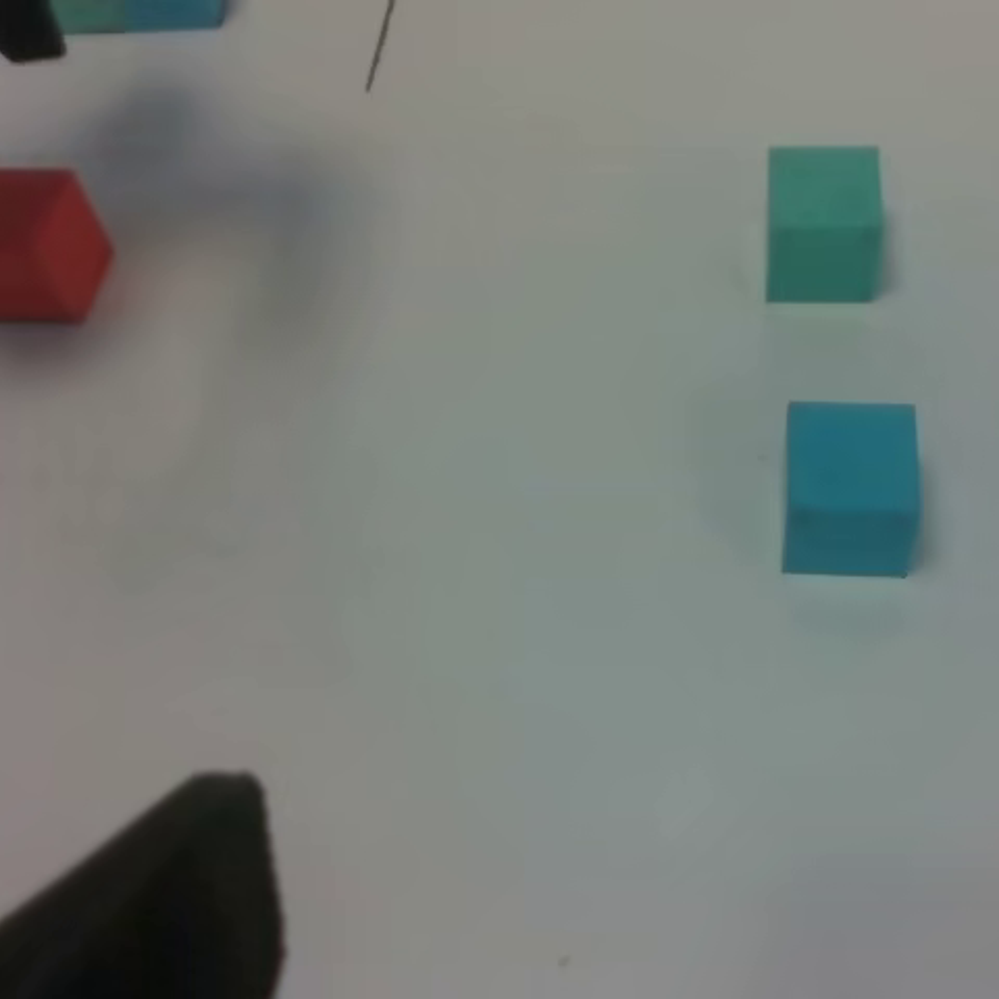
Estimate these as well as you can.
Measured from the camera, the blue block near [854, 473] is 38.1 cm away.
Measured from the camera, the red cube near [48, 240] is 45.9 cm away.
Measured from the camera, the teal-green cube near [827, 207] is 44.9 cm away.
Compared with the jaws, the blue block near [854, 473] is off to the right.
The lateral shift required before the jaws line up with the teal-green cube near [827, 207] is 6.7 cm to the right.
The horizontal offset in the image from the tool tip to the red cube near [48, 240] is 21.1 cm to the left.
